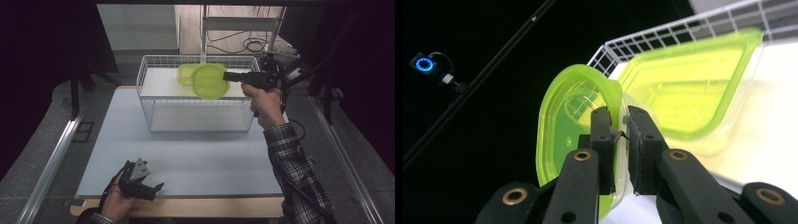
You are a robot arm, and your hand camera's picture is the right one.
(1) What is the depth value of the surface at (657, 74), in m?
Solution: 0.242 m.
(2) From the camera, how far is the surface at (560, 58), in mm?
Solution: 1216 mm.
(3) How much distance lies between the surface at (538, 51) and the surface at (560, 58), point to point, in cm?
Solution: 13.1 cm.
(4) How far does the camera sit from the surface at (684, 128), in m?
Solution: 0.150 m.
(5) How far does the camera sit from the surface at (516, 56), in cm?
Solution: 108.9 cm.
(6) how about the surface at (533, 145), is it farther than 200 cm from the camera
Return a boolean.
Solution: False
